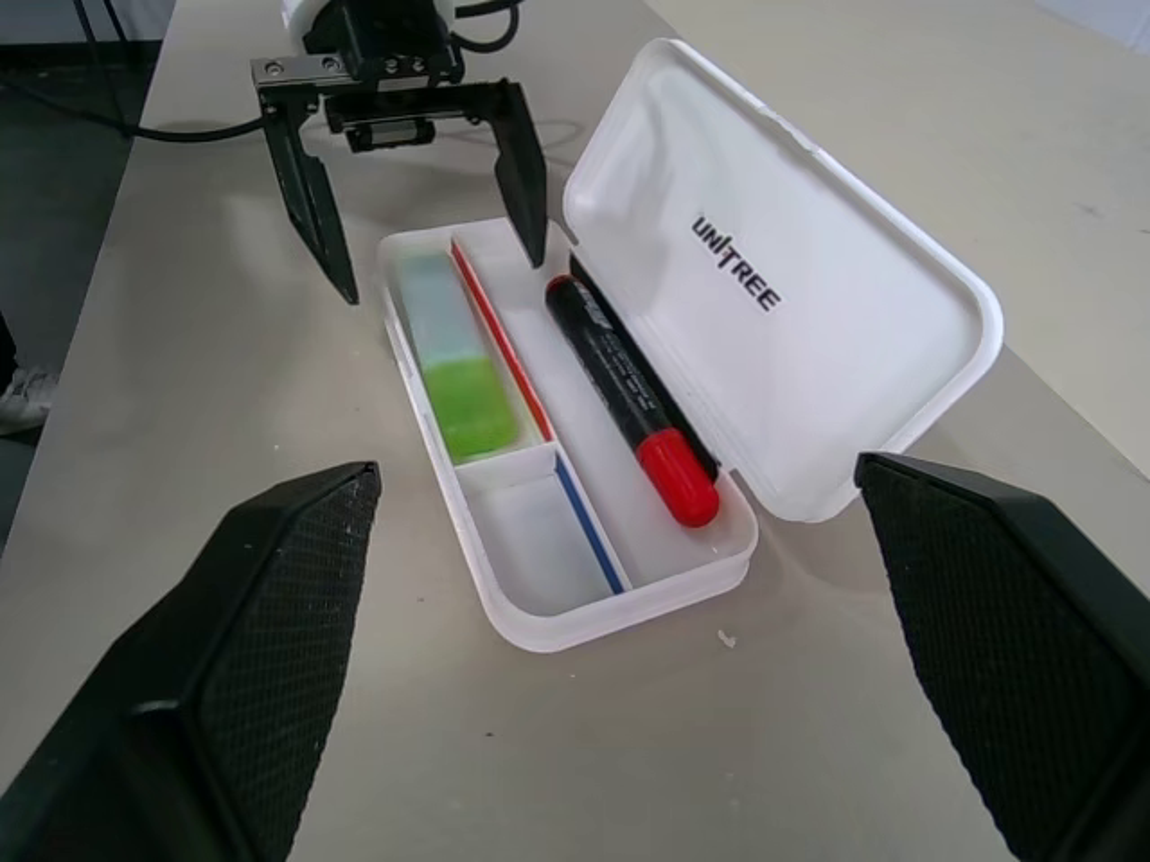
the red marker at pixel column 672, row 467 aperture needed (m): 0.017
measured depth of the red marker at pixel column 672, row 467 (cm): 23.2
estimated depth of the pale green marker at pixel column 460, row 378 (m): 0.256
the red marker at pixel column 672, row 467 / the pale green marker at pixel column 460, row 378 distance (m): 0.082
